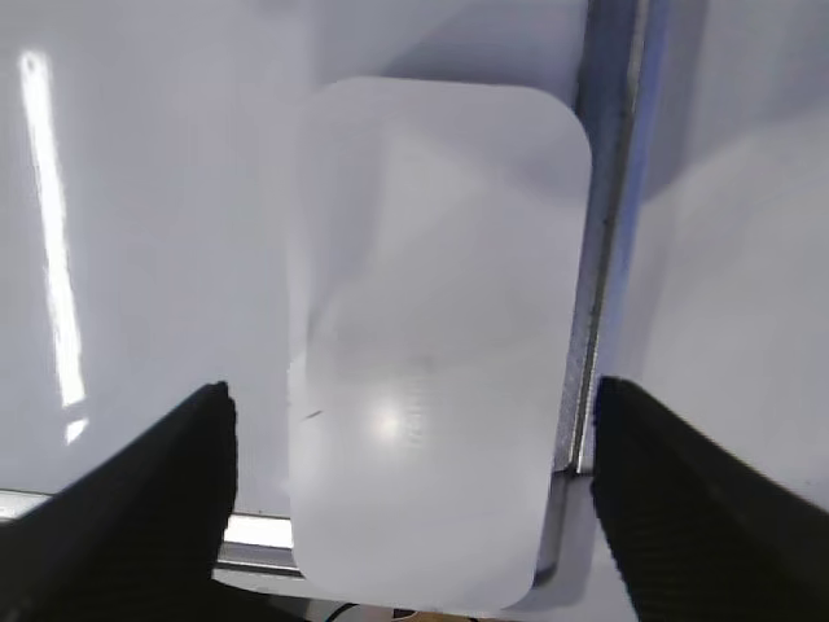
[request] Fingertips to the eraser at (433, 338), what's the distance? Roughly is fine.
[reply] 2 centimetres.
